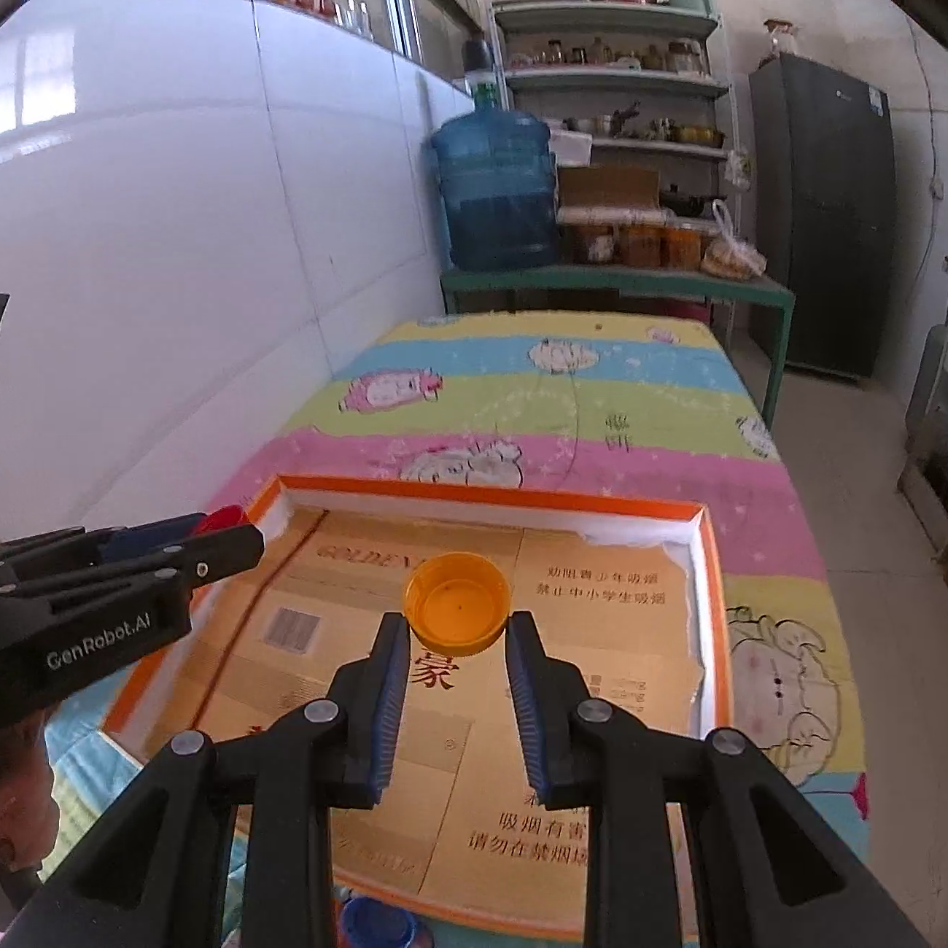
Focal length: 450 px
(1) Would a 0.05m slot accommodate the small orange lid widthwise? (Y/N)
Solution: Y
